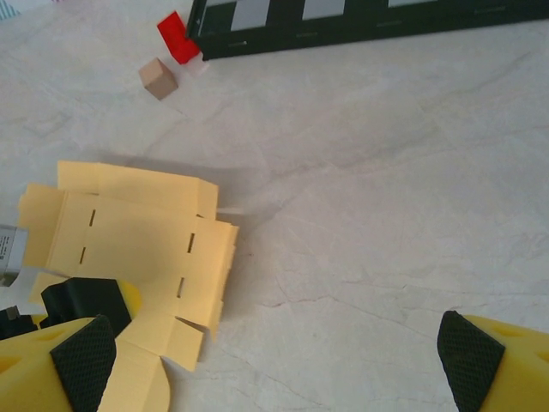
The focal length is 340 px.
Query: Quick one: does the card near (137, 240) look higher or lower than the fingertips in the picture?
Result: Higher.
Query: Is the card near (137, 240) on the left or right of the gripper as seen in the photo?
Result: Left.
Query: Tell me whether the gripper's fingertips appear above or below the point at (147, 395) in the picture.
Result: Above.
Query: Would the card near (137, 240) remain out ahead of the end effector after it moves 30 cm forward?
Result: No.
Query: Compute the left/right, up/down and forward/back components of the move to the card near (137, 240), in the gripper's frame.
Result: 14.1 cm to the left, 11.4 cm down, 23.0 cm forward.
